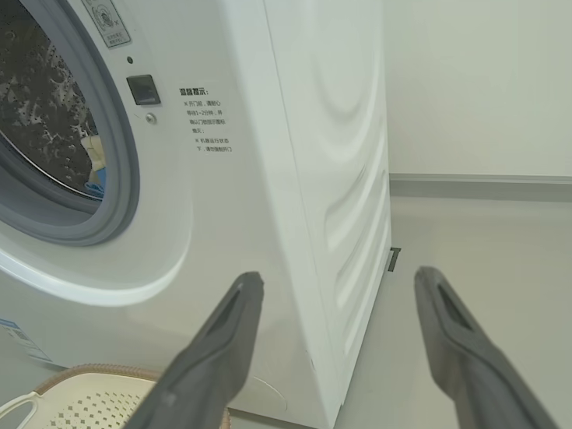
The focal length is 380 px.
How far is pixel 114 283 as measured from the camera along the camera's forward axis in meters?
0.507

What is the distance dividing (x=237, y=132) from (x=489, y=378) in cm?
24.6

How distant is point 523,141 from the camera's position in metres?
0.768

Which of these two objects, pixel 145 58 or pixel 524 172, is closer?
pixel 145 58

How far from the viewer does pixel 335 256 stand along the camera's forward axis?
462 mm

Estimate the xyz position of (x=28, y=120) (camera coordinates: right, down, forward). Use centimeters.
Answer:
(-34.5, -12.7, 56.5)

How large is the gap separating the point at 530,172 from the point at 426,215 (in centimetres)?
25.2

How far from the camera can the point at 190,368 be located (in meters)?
0.078

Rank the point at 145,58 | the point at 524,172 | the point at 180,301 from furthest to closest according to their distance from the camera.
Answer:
the point at 524,172 > the point at 180,301 > the point at 145,58

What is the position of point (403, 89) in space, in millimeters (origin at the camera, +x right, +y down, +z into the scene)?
(251, -267, 798)

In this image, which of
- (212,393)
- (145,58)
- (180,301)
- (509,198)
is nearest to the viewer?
(212,393)

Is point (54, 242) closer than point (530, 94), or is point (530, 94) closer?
point (54, 242)

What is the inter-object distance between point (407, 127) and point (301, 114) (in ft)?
1.868

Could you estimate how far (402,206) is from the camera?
0.955 metres

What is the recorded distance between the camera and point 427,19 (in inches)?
28.05

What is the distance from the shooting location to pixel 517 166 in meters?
0.802

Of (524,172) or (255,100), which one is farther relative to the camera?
(524,172)

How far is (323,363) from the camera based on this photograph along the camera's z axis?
0.444m

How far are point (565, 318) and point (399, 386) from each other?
0.317 metres

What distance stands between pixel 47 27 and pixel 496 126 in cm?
77.8

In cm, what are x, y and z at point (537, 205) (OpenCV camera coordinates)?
(60.4, -2.4, 84.5)

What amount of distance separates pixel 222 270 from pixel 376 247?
365 mm

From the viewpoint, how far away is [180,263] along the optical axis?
0.399 meters
